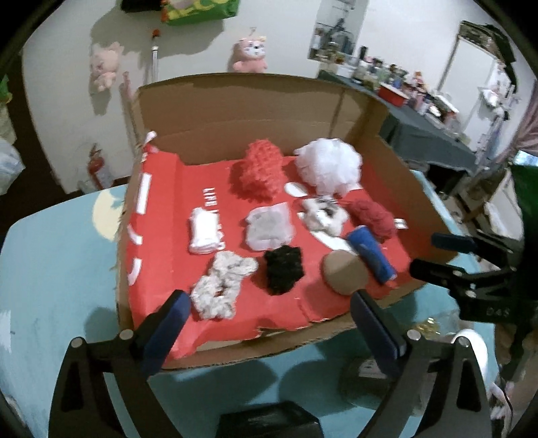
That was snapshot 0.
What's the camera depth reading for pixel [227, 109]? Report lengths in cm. The depth is 22.4 centimetres.
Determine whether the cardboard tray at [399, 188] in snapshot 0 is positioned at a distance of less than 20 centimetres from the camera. no
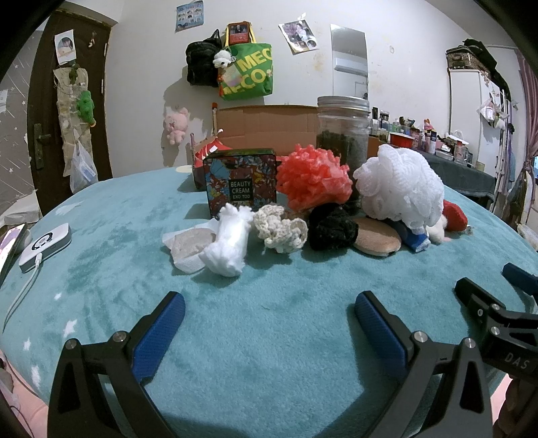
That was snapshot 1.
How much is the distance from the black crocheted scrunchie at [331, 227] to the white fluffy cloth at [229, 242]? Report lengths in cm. Close to 6.9 centimetres.
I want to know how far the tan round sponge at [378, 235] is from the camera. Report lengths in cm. Approximately 15.4 centimetres.
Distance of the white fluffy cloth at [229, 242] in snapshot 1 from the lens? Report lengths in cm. 12.0 centimetres, roughly.
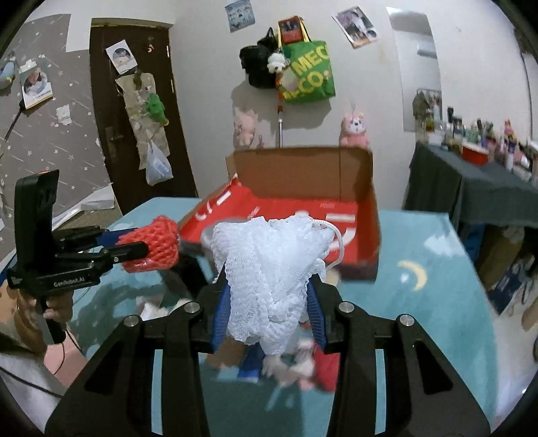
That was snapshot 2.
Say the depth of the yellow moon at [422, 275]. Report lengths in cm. Depth: 24.5 centimetres.
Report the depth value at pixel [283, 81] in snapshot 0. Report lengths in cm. Depth: 20.9 centimetres.
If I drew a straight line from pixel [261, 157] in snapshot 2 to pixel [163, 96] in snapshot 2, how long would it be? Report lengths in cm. ~144.0 centimetres
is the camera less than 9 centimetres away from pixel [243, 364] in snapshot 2 no
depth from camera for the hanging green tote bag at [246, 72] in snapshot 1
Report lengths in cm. Depth: 89.4 centimetres.
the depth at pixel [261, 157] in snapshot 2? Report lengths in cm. 50.9 centimetres, roughly.
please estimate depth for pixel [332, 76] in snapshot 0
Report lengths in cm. Its depth is about 81.4 centimetres.
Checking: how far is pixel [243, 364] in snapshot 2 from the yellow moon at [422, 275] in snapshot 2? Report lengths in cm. roughly 28.3 centimetres
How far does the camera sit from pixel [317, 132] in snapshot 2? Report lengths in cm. Depth: 124.9 centimetres.
